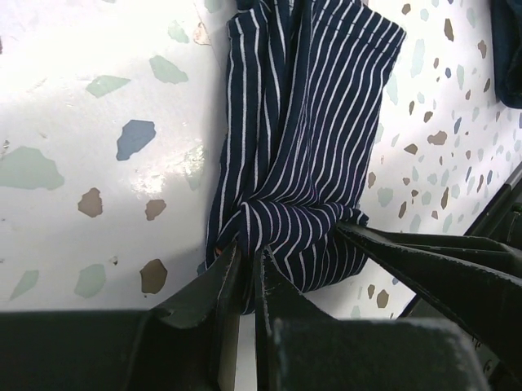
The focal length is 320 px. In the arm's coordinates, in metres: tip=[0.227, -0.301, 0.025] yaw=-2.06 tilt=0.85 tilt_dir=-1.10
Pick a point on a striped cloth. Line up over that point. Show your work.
Striped cloth: at (311, 63)
Spot straight below the gripper: (231, 241)
Offset right in the image ≈ 0.039 m
Offset up in the image ≈ 0.089 m
Image right, in the arm's axes = (cos(yaw), sin(yaw)) = (cos(-2.06), sin(-2.06)) = (-0.470, -0.883)
Image up, in the arm's axes = (-sin(yaw), cos(yaw)) = (0.883, -0.470)
Move = offset right × image right + offset up × image up = 0.039 × (-0.470, -0.883) + 0.089 × (0.883, -0.470) = (0.060, -0.076) m
Target = tip + move = (0.227, -0.301) + (0.060, -0.076) = (0.287, -0.377) m
Distance to move = √(0.060² + (-0.076)²) = 0.097 m
Already lined up (within 0.02 m)? 0.097 ≥ 0.02, so no
